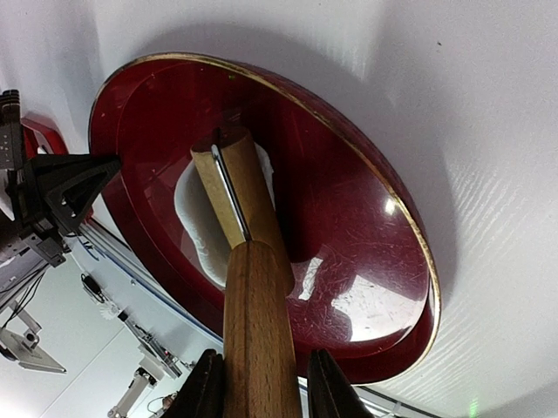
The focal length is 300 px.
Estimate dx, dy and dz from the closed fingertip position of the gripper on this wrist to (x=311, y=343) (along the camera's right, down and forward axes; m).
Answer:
(0.032, 0.066, 0.149)

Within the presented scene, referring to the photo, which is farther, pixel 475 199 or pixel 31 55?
pixel 31 55

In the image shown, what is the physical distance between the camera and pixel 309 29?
0.104 m

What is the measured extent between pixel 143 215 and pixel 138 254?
5.2 centimetres

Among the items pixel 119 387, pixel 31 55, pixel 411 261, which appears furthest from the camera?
pixel 119 387

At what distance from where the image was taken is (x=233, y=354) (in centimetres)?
9.1

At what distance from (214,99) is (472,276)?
0.532ft

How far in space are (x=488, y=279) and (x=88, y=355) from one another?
195.8cm

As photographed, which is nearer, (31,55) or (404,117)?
(404,117)

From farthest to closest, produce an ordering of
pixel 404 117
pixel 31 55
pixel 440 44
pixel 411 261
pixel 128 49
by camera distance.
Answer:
pixel 31 55 > pixel 128 49 > pixel 411 261 > pixel 404 117 > pixel 440 44

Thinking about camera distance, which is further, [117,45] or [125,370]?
[125,370]

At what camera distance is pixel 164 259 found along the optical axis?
32.5cm

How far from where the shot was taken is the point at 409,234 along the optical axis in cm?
13.2

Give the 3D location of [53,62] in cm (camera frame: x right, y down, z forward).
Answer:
(-22.4, -15.1, 22.5)

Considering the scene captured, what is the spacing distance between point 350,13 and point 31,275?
95.8 centimetres

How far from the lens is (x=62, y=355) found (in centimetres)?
130.3

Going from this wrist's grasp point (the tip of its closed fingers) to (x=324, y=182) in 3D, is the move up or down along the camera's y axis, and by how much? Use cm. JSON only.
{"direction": "up", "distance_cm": 6.4}

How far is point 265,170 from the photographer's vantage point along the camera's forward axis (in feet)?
0.484

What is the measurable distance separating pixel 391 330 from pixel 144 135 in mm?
226

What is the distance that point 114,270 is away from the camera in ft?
1.720

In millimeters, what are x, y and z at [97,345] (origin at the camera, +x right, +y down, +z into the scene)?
(-1054, 816, 1470)

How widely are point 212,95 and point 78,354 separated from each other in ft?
6.223

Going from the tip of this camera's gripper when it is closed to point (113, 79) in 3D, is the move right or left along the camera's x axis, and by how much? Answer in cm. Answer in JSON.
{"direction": "left", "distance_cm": 9.7}

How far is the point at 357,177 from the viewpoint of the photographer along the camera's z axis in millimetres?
131

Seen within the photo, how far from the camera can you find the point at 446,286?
142 millimetres

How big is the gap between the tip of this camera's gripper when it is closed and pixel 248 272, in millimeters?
41

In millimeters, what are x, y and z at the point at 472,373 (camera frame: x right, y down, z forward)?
(153, 125, 172)
